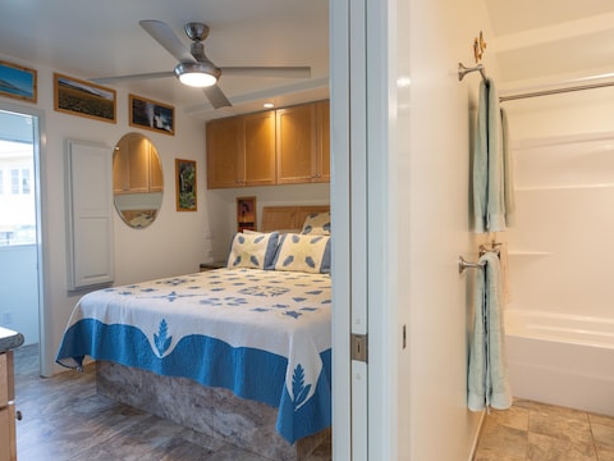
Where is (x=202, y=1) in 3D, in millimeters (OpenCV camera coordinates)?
(-588, -1283, 2143)

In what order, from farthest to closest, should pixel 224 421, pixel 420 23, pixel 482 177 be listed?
pixel 224 421, pixel 482 177, pixel 420 23

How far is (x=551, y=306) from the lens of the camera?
10.8 ft

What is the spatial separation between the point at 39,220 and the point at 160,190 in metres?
1.26

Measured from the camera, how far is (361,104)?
2.81ft

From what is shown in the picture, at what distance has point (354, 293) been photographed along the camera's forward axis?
89cm

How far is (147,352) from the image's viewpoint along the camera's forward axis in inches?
89.2

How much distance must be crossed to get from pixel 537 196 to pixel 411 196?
2741 mm

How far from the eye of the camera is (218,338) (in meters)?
2.07

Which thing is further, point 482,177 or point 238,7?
point 238,7

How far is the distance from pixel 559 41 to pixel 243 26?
2.00 meters

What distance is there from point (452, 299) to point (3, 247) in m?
4.09

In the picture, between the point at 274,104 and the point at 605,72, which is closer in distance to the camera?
the point at 605,72

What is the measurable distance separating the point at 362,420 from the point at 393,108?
2.25 feet

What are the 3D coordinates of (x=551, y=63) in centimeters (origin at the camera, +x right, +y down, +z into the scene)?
(174, -120, 297)

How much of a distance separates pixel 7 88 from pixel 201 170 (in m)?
2.10

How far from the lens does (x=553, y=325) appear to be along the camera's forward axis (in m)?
3.25

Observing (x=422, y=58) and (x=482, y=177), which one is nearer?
(x=422, y=58)

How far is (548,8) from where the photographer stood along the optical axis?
2.40 metres

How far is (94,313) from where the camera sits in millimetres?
2499

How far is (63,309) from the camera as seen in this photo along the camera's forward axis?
3094 millimetres

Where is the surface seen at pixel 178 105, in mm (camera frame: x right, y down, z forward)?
(-1403, -1356, 4161)

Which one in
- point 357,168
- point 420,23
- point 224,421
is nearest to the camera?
point 357,168
